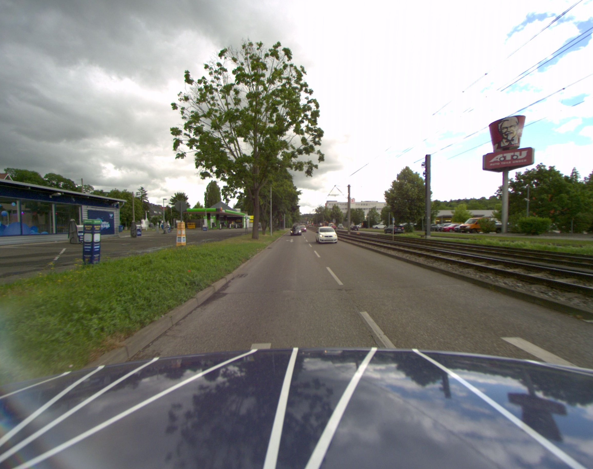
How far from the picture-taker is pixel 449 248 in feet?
52.2

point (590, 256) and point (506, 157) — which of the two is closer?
point (590, 256)

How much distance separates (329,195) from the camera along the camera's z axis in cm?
3507

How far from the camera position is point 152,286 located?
524 centimetres

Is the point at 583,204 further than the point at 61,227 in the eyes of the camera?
Yes

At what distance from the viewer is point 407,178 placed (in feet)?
133

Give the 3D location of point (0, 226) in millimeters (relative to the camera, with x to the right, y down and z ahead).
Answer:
(-18164, -518, 14247)

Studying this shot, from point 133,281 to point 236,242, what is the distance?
14.0 m

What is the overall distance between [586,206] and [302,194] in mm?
34829

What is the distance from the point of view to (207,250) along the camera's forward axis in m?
11.8

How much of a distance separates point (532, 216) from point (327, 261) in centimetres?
2776

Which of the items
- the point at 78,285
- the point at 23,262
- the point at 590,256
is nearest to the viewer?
the point at 78,285

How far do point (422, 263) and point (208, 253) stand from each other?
9.00 m

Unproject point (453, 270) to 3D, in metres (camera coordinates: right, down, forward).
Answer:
(5.37, 1.23, 8.00)

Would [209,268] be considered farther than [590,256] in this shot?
No

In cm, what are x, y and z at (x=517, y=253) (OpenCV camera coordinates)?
(1116, 97, 1175)

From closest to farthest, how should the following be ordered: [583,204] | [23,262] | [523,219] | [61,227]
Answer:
[23,262] → [61,227] → [523,219] → [583,204]

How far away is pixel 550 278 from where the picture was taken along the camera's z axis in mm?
6544

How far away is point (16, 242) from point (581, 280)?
88.6 feet

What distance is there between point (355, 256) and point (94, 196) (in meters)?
23.4

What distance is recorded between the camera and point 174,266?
24.5ft

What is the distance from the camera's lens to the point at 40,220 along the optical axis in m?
21.1

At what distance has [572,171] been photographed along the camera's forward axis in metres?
29.2
